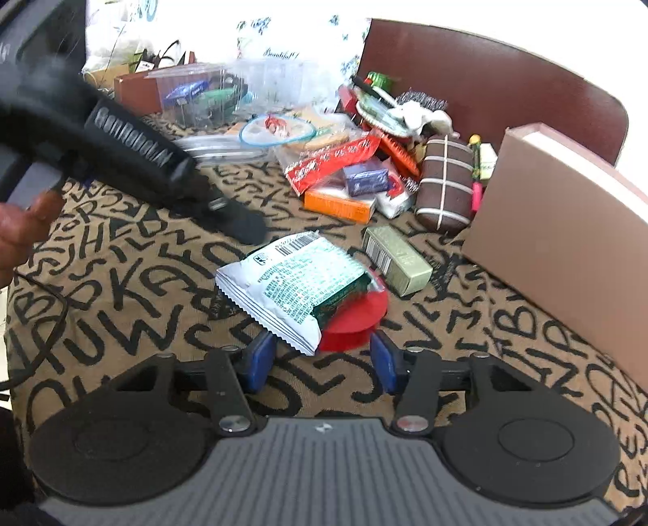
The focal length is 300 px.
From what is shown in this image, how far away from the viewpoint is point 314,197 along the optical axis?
0.942 feet

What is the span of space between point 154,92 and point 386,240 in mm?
696

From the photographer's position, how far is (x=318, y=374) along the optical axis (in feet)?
0.519

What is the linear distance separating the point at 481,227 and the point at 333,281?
0.152 m

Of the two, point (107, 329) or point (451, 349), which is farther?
point (451, 349)

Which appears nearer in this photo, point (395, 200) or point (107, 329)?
point (107, 329)

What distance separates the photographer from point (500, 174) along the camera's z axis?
20.0 centimetres

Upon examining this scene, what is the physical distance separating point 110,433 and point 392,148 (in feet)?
1.020

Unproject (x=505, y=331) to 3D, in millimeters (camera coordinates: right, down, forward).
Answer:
(140, 54, 201)

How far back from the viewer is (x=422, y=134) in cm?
40.0

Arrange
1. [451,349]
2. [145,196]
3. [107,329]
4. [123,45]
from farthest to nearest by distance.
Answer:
[123,45] → [451,349] → [107,329] → [145,196]

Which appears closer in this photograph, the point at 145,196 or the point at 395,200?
the point at 145,196

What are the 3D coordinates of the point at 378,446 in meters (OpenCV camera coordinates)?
(0.010, 0.035, 0.050)

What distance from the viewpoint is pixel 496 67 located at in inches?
13.54

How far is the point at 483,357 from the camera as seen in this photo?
8.6cm

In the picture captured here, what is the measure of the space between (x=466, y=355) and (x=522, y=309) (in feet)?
0.308

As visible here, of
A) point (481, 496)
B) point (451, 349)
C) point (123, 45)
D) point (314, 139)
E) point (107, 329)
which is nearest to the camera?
point (481, 496)

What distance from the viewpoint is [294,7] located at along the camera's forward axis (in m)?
0.556

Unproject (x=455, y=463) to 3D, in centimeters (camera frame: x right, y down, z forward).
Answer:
(2.4, 3.6, 4.2)

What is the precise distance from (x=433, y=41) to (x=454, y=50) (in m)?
0.043

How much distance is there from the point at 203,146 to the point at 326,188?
0.193 meters

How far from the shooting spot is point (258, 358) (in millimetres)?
98

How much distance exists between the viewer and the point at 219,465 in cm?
4.3
